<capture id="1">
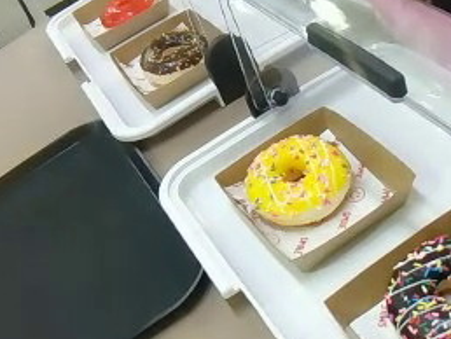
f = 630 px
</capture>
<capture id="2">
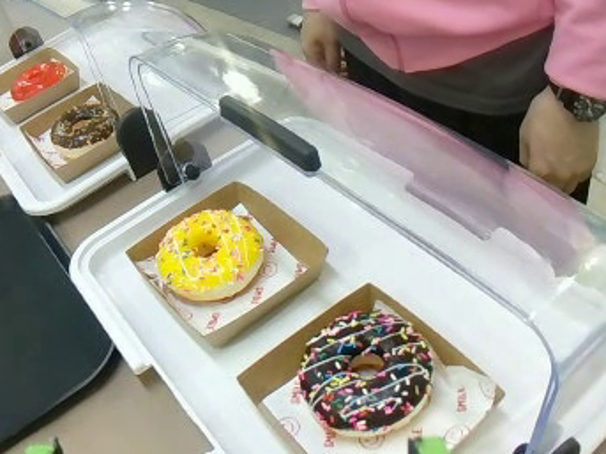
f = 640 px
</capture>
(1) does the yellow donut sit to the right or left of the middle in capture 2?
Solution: left
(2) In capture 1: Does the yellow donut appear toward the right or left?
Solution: right
